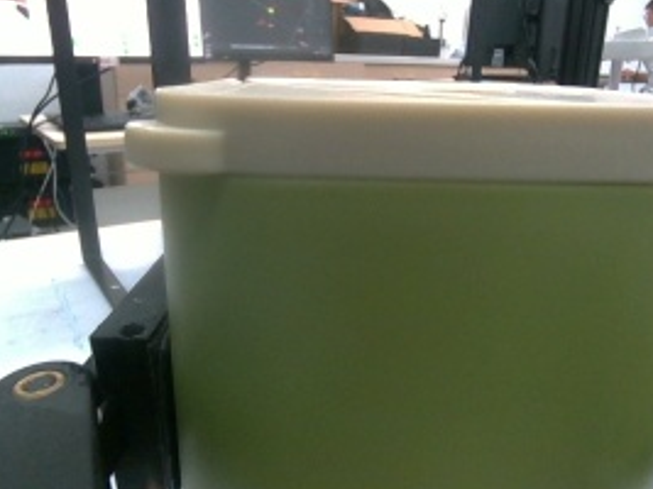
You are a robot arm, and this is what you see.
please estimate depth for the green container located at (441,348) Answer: 2 inches or so.
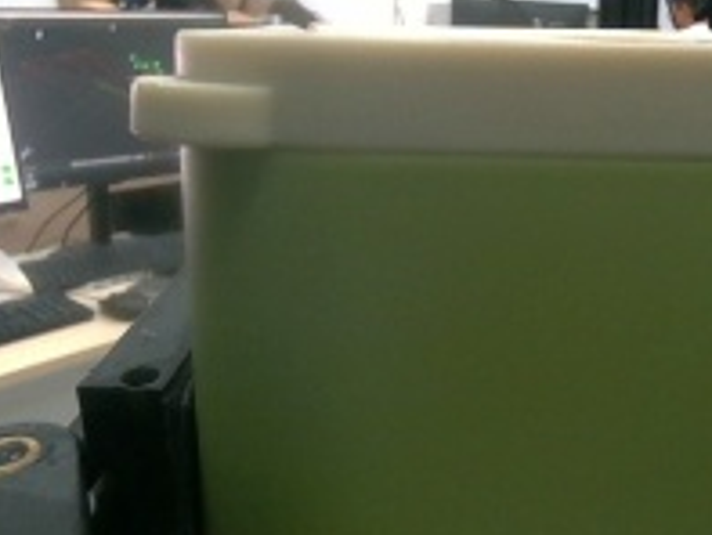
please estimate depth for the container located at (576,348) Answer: 2 inches or so.
